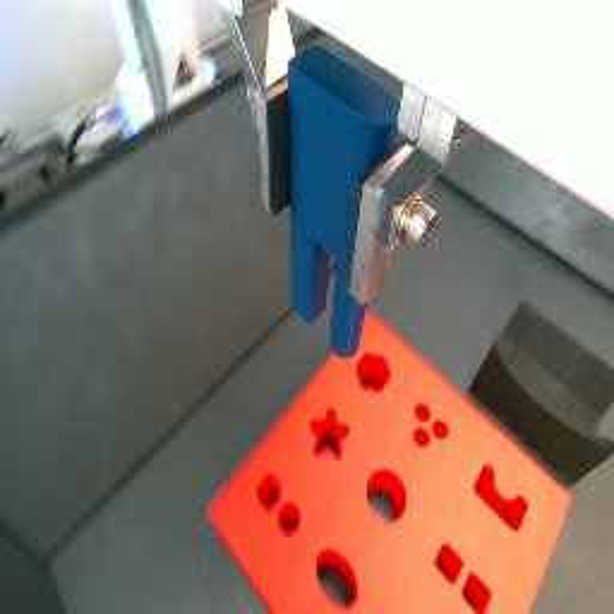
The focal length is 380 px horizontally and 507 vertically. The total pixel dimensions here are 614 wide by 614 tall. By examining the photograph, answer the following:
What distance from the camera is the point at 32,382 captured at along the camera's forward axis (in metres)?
0.344

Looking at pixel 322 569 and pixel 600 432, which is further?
pixel 600 432

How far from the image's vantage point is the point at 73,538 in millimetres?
366

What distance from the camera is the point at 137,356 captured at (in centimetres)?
39.1

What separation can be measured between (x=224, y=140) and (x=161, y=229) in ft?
0.352

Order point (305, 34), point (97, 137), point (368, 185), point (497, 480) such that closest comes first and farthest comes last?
point (368, 185)
point (497, 480)
point (305, 34)
point (97, 137)

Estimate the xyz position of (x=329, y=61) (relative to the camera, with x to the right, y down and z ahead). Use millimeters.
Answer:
(10, -61, 123)

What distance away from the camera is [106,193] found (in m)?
0.372

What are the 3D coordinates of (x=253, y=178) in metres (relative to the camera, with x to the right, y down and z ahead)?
(-0.057, -0.118, 0.453)

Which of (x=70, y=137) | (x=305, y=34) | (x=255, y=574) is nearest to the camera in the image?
(x=255, y=574)

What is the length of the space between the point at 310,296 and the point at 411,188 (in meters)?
0.083

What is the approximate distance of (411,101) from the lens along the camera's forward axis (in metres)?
0.098

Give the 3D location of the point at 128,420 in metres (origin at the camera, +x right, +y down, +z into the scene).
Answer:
(-0.178, 0.087, 0.388)

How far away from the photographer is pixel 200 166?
420 millimetres

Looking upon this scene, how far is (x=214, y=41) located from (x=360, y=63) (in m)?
0.514

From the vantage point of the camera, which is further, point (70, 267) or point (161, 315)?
point (161, 315)

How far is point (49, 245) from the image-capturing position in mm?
348

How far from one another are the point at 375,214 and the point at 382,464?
0.272 metres

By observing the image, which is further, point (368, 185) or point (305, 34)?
point (305, 34)

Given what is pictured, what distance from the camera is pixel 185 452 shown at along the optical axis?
0.405 metres

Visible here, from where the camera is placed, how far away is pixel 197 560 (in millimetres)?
356

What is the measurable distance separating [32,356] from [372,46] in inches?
14.83

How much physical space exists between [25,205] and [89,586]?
0.889 feet
